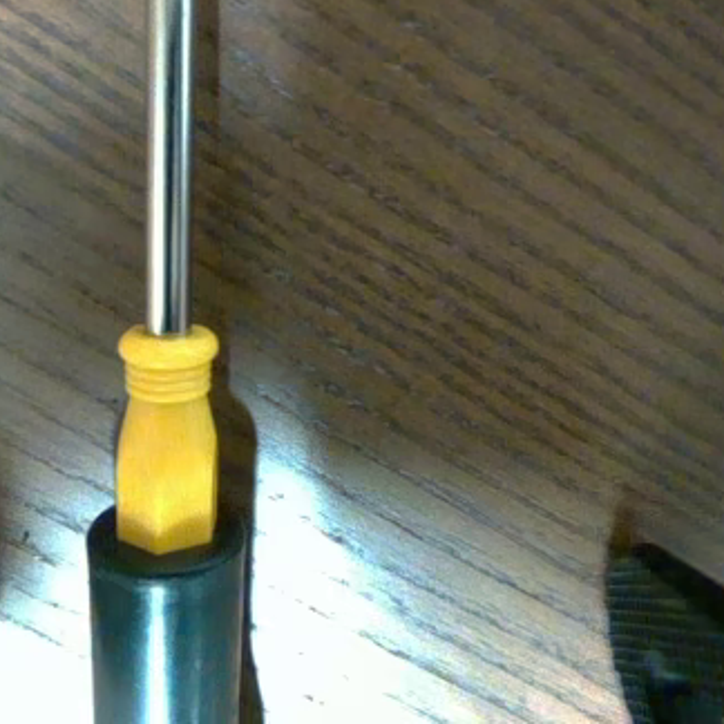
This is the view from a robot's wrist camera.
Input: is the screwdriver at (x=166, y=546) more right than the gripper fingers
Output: No.
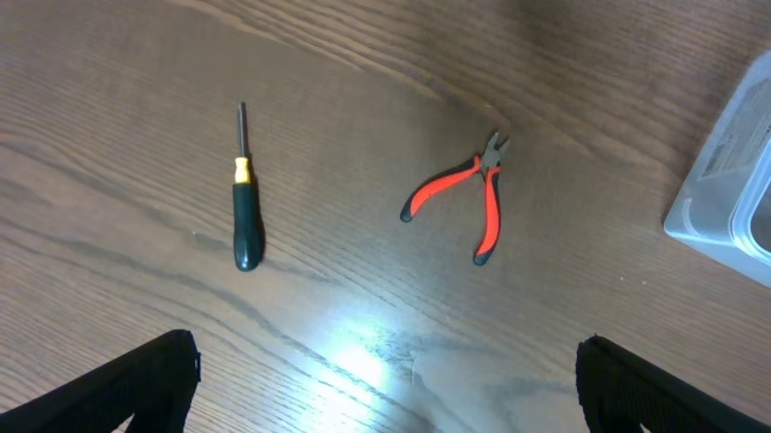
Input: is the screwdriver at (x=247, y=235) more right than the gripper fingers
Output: No.
